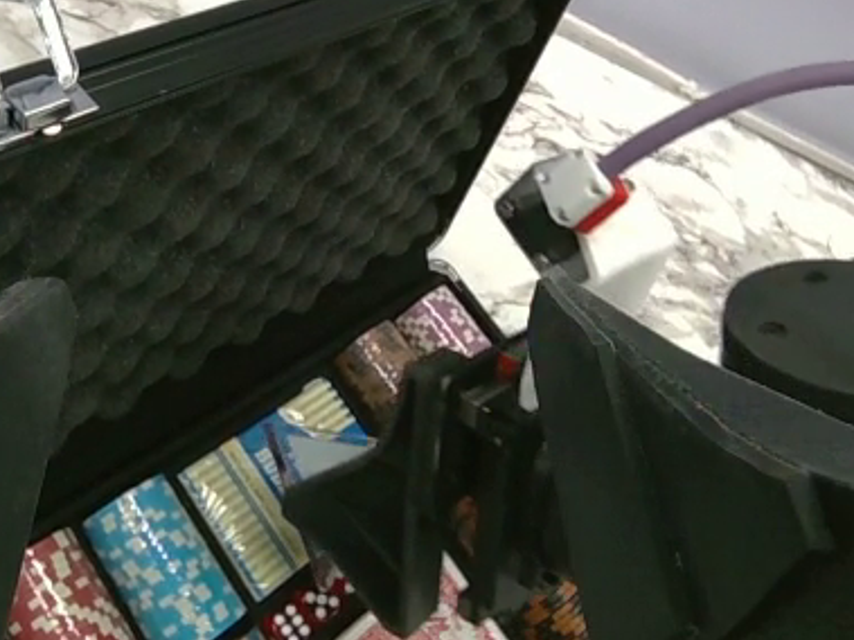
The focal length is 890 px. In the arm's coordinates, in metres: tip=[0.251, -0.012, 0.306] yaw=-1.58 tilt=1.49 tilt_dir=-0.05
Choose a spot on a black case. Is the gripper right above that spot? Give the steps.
Black case: pixel (237, 190)
Spot straight below the gripper: (80, 583)
Offset right in the picture ≈ 0.022 m
Offset up in the picture ≈ 0.116 m
Picture right, in the arm's axes = (cos(yaw), sin(yaw)) = (cos(-1.58), sin(-1.58)) = (-0.009, -1.000)
Picture up, in the arm's axes = (-sin(yaw), cos(yaw)) = (1.000, -0.009)
Move = offset right * picture right + offset up * picture up = 0.022 * (-0.009, -1.000) + 0.116 * (1.000, -0.009) = (0.116, -0.023) m
Target = tip + move = (0.251, -0.012) + (0.116, -0.023) = (0.367, -0.035) m
Length of the move = sqrt(0.116^2 + (-0.023)^2) = 0.118 m
Lined up (within 0.02 m)? 0.118 >= 0.02, so no
